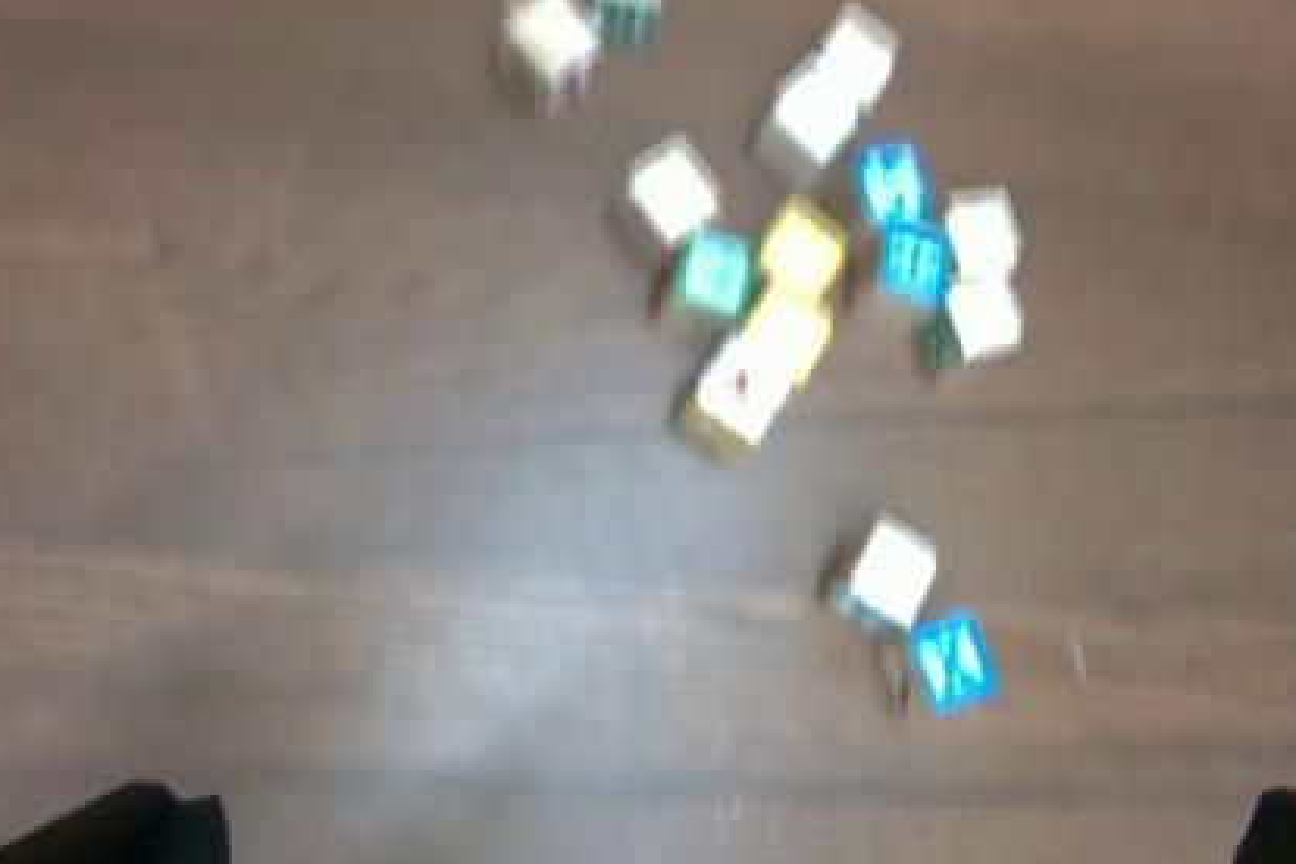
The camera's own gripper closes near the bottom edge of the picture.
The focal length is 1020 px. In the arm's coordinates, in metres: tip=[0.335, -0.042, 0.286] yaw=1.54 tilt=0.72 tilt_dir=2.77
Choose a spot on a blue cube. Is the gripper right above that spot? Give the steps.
Blue cube: at (890, 180)
Going straight down, the gripper lands at: (455, 738)
Offset right in the picture ≈ 0.168 m
Offset up in the picture ≈ 0.236 m
Picture right, in the arm's axes = (cos(yaw), sin(yaw)) = (cos(1.54), sin(1.54)) = (0.031, 1.000)
Picture up, in the arm's axes = (-sin(yaw), cos(yaw)) = (-1.000, 0.031)
Move = offset right × picture right + offset up × picture up = 0.168 × (0.031, 1.000) + 0.236 × (-1.000, 0.031) = (-0.231, 0.175) m
Goal = tip + move = (0.335, -0.042) + (-0.231, 0.175) = (0.104, 0.133) m
Distance to move = √((-0.231)² + 0.175²) = 0.290 m
Lined up (within 0.02 m)? 0.290 ≥ 0.02, so no
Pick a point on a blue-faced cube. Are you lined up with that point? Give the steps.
Blue-faced cube: at (953, 655)
Going straight down, the gripper lands at: (455, 738)
Offset right in the picture ≈ 0.187 m
Offset up in the picture ≈ 0.033 m
Picture right, in the arm's axes = (cos(yaw), sin(yaw)) = (cos(1.54), sin(1.54)) = (0.031, 1.000)
Picture up, in the arm's axes = (-sin(yaw), cos(yaw)) = (-1.000, 0.031)
Move = offset right × picture right + offset up × picture up = 0.187 × (0.031, 1.000) + 0.033 × (-1.000, 0.031) = (-0.027, 0.188) m
Goal = tip + move = (0.335, -0.042) + (-0.027, 0.188) = (0.308, 0.146) m
Distance to move = √((-0.027)² + 0.188²) = 0.190 m
Lined up (within 0.02 m)? 0.190 ≥ 0.02, so no
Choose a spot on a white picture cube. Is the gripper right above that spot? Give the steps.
White picture cube: at (549, 45)
Going straight down, the gripper lands at: (455, 738)
Offset right in the picture ≈ 0.019 m
Offset up in the picture ≈ 0.272 m
Picture right, in the arm's axes = (cos(yaw), sin(yaw)) = (cos(1.54), sin(1.54)) = (0.031, 1.000)
Picture up, in the arm's axes = (-sin(yaw), cos(yaw)) = (-1.000, 0.031)
Move = offset right × picture right + offset up × picture up = 0.019 × (0.031, 1.000) + 0.272 × (-1.000, 0.031) = (-0.271, 0.027) m
Goal = tip + move = (0.335, -0.042) + (-0.271, 0.027) = (0.064, -0.015) m
Distance to move = √((-0.271)² + 0.027²) = 0.272 m
Lined up (within 0.02 m)? 0.272 ≥ 0.02, so no
